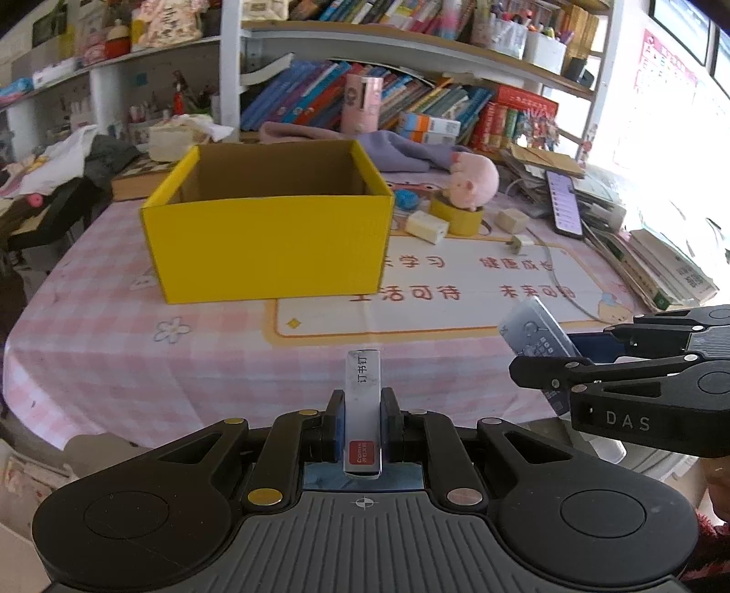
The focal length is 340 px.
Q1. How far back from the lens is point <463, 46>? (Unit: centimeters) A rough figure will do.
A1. 58

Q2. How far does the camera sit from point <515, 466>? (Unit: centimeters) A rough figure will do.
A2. 7

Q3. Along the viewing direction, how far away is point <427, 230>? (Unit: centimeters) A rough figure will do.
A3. 47

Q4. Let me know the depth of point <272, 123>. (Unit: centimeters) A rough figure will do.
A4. 64

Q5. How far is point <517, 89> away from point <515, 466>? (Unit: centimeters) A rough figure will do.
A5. 101

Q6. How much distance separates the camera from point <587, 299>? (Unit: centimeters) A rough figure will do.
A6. 43

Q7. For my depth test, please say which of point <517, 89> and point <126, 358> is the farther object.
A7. point <517, 89>

